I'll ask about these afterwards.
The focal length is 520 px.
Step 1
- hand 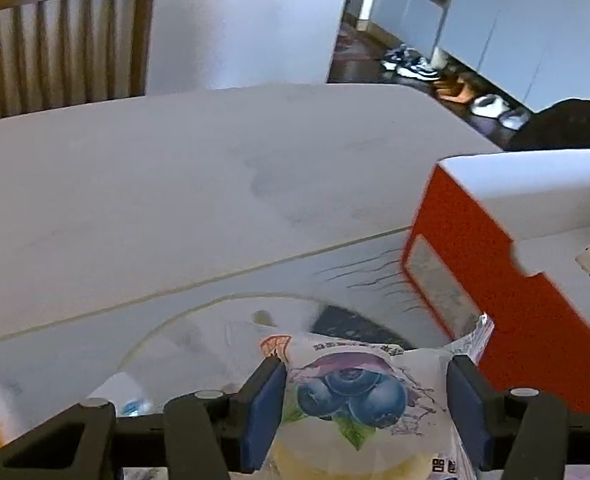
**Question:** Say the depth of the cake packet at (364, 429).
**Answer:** 136 mm

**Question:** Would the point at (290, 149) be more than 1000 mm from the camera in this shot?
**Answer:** no

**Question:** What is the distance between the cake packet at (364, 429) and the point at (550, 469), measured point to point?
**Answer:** 74 mm

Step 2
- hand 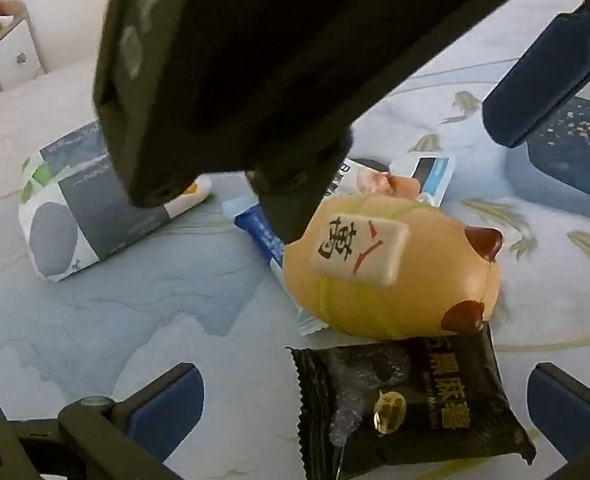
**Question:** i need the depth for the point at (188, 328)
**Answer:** 228 mm

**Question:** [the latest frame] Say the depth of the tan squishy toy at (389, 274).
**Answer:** 147 mm

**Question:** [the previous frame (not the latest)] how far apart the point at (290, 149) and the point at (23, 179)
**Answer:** 280 mm

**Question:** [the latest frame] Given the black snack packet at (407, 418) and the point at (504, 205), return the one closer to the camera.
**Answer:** the black snack packet at (407, 418)

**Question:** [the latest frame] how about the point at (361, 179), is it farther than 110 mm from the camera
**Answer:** yes

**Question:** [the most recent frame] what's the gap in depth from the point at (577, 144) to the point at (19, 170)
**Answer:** 114 mm

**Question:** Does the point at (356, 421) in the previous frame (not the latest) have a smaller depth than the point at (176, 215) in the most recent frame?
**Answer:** yes

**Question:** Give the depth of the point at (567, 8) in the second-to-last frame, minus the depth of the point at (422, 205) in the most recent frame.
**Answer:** 1722 mm

